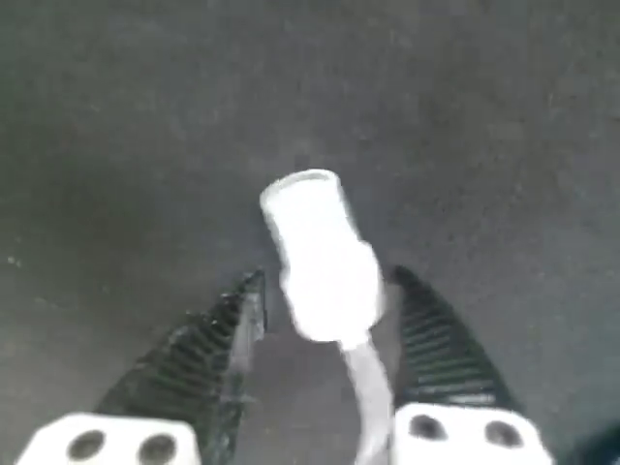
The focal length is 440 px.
- Which object has the greater depth, pixel (300, 407) or pixel (371, 139)?
- pixel (300, 407)
- Could you estimate how far pixel (410, 73) is from the camera (mm)? A rough figure will do.
- 105 millimetres
- Which is the more faraway one, pixel (277, 268) or pixel (375, 108)?
- pixel (277, 268)
- How far back from the lens is pixel (423, 139) (mm)? A rough figure will do.
- 116 millimetres
- How far is pixel (252, 216) from where the picture was taken (mm)? A rough figure will do.
- 120 millimetres
- What is the Euclidean distance between pixel (371, 139) and pixel (252, 216) (mm)? A rough figure will do.
- 38 millimetres
- Report the point-to-point distance between pixel (300, 407) and pixel (410, 73). Report lengths in mm. A rough figure will do.
- 135 millimetres
